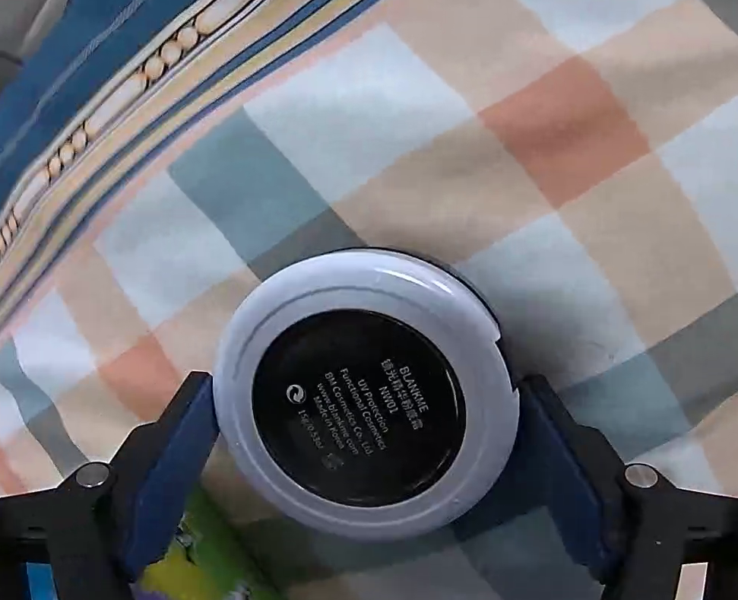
more distant of the checked bedsheet near 597,164 / pixel 88,200: Pixel 88,200
pixel 121,393 depth from viewpoint: 155 mm
larger camera distance pixel 125,400 or the pale blue round compact near 364,397: Pixel 125,400
farther target (pixel 189,587, pixel 140,290): Pixel 140,290
sensor-to-pixel 447,73 distance: 109 mm
the checked bedsheet near 597,164 distance from the pale blue round compact near 364,397: 80 mm
distance camera to pixel 461,314: 97 mm
